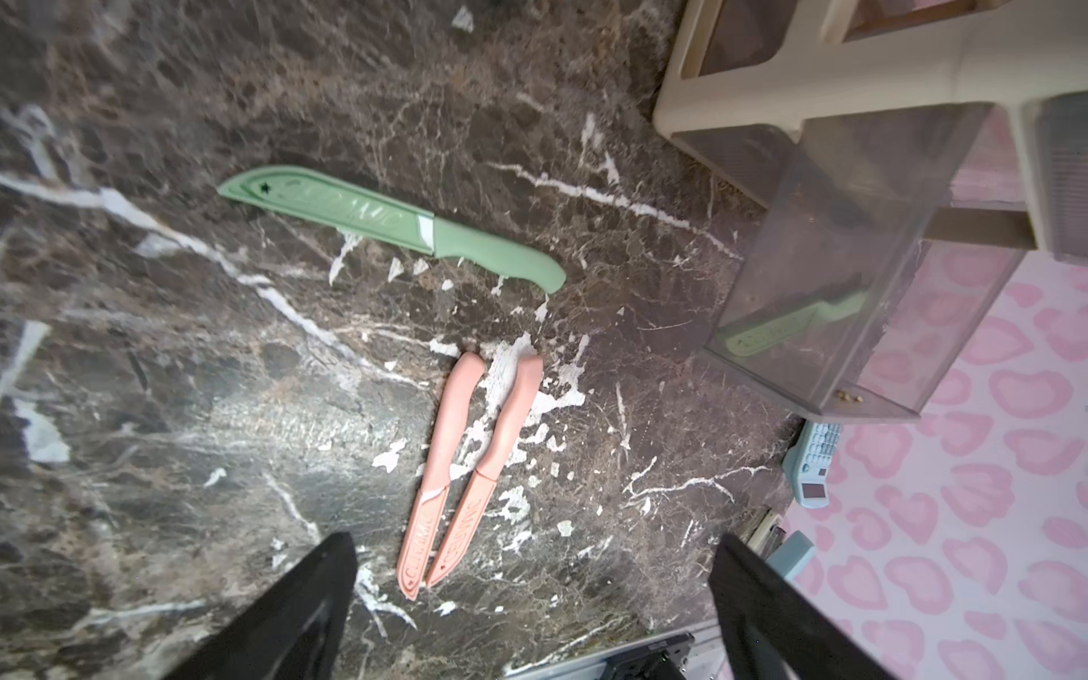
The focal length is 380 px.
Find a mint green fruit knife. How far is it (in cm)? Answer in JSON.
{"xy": [289, 190], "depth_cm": 15.8}
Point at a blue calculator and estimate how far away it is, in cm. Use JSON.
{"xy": [806, 463], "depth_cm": 53.6}
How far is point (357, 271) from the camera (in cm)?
18.6
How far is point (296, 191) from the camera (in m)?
0.159
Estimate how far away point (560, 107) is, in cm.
21.2
